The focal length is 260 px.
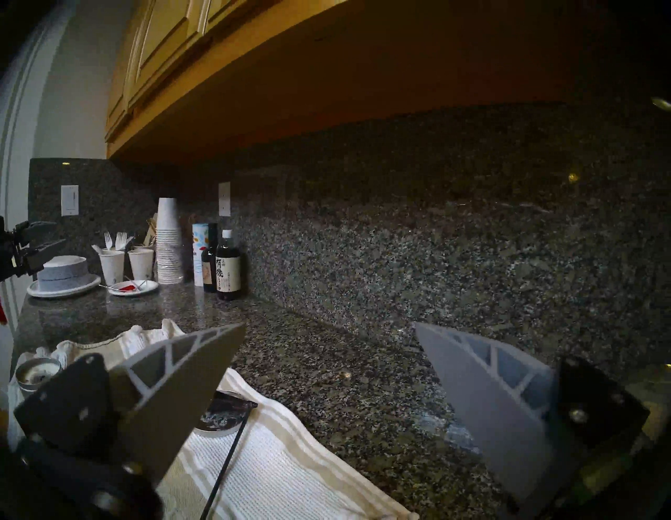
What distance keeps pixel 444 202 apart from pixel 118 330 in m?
0.714

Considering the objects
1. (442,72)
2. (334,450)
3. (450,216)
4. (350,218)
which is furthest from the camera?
(350,218)

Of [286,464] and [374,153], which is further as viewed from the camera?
[374,153]

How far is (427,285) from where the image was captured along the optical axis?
453 millimetres

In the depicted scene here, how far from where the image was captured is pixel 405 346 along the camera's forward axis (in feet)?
1.614

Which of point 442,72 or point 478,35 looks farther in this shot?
point 442,72

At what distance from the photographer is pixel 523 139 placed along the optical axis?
333 mm

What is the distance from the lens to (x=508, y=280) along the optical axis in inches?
14.58

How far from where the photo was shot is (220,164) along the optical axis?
2.695ft

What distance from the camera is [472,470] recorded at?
236mm

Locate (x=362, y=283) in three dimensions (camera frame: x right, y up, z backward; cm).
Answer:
(6.5, -5.4, -53.9)

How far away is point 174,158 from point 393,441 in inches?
43.32

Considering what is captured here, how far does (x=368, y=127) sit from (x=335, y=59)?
0.209 meters

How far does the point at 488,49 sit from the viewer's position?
0.745 ft

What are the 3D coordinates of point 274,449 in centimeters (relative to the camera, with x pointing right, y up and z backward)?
(-6.3, -21.2, -25.9)

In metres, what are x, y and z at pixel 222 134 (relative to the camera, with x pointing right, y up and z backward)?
(-0.282, 0.322, -0.629)

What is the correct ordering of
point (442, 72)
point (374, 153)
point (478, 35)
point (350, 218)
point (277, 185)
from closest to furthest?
1. point (478, 35)
2. point (442, 72)
3. point (374, 153)
4. point (350, 218)
5. point (277, 185)

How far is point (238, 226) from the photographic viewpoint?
790 mm

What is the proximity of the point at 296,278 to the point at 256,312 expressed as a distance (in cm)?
14.1

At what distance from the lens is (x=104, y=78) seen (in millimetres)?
754

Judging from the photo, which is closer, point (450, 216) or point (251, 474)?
point (251, 474)

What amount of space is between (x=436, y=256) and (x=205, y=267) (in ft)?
2.202

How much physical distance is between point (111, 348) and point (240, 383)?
0.284m
